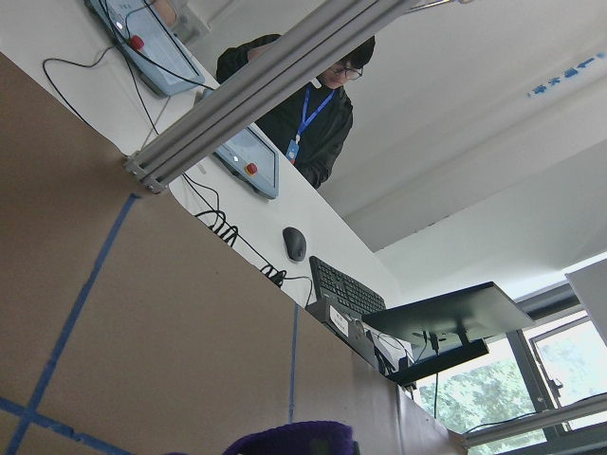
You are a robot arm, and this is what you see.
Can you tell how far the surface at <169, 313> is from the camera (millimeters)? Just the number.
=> 634
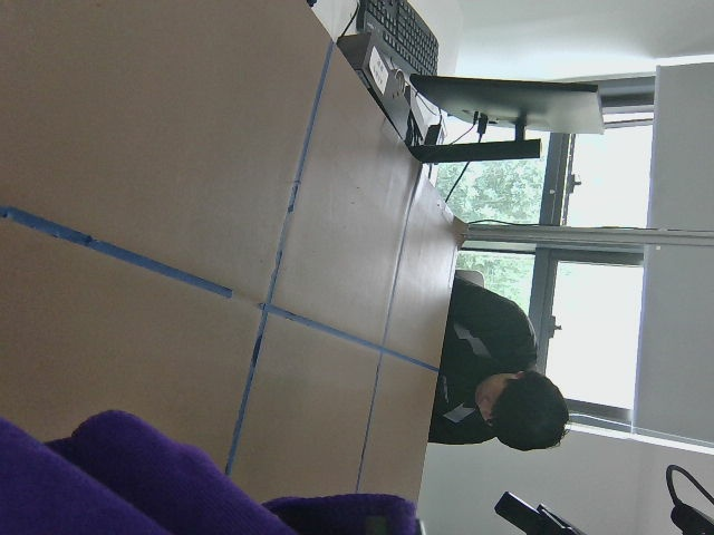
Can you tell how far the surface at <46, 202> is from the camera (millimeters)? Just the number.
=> 418
